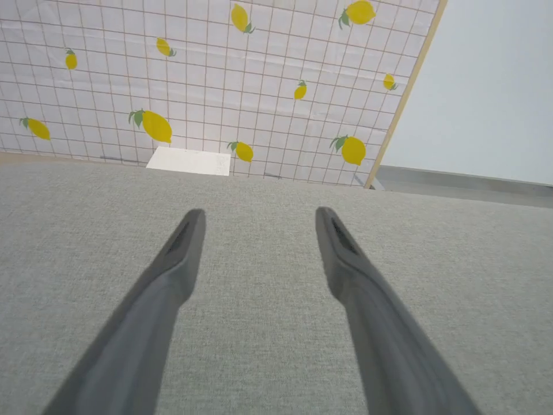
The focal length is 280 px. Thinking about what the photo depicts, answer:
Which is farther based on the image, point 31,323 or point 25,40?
point 25,40

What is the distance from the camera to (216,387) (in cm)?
15.5

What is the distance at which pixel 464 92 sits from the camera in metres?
0.889

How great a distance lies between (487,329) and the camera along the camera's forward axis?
0.222 m

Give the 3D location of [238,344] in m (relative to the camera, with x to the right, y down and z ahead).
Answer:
(-0.024, 0.084, 0.176)

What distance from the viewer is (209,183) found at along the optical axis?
0.318 meters

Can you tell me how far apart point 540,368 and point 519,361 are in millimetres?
15

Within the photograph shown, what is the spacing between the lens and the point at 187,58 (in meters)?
0.627

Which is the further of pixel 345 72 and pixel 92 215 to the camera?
pixel 345 72

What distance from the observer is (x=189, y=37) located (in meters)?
0.602

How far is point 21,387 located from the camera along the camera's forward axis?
0.437 ft

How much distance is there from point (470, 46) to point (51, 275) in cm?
106.1

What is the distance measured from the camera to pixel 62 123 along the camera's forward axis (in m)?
0.676

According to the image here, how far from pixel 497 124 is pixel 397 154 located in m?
0.325

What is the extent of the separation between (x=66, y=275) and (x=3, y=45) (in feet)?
2.365

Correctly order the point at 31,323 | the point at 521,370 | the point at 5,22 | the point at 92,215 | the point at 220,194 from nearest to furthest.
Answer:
the point at 31,323 < the point at 521,370 < the point at 92,215 < the point at 220,194 < the point at 5,22

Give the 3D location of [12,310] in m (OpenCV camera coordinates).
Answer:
(-0.165, 0.065, 0.162)

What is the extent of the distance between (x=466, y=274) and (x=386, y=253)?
0.241 ft

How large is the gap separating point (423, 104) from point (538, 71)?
13.56 inches

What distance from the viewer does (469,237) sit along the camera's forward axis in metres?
0.321

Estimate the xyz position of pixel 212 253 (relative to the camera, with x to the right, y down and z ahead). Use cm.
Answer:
(-5.3, 3.7, 22.9)

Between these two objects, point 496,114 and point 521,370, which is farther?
point 496,114

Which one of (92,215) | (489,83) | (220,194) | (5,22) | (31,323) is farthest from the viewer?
(489,83)
